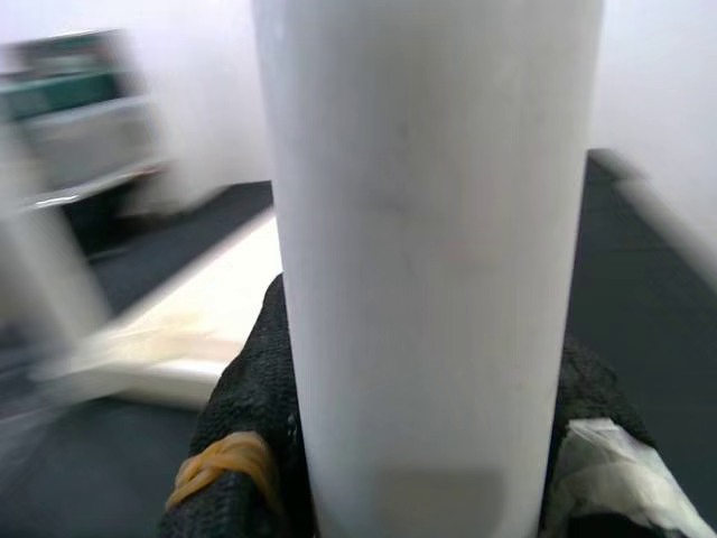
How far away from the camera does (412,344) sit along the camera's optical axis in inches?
2.20

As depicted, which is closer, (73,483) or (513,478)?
(513,478)

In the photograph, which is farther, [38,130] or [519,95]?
[38,130]

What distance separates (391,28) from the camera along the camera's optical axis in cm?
4.7

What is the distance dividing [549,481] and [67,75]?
118.3cm

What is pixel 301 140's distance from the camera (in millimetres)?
55

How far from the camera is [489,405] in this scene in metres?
0.06

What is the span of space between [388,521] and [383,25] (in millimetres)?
57

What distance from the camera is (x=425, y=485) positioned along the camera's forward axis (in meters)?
0.05

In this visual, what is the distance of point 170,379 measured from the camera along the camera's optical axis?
353 mm

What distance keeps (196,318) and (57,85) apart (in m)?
0.67

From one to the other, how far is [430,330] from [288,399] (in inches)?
0.84

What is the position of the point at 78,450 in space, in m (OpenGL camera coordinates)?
(-0.205, -0.135, -0.333)

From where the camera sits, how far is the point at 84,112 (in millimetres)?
852

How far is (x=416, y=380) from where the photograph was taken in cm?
5.5

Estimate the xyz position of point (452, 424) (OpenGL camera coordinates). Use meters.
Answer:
(0.011, -0.019, -0.054)

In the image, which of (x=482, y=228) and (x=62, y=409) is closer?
(x=482, y=228)

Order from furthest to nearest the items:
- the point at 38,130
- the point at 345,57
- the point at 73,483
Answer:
the point at 38,130, the point at 73,483, the point at 345,57

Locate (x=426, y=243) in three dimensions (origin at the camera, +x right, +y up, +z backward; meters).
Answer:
(0.008, 0.003, -0.054)

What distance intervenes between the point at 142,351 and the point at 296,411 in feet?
1.21

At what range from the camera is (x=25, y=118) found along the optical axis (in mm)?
809

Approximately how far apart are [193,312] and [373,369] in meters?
0.43

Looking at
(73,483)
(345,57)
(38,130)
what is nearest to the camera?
(345,57)
